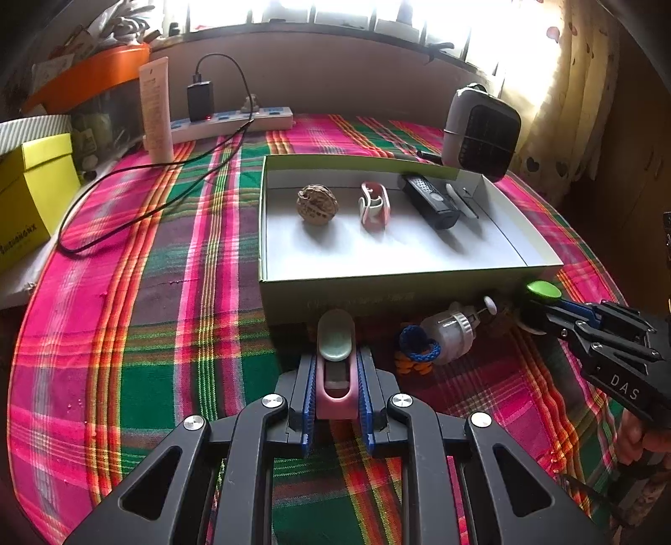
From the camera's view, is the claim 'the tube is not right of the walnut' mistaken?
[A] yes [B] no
B
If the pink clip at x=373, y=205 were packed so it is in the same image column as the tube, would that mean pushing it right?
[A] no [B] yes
A
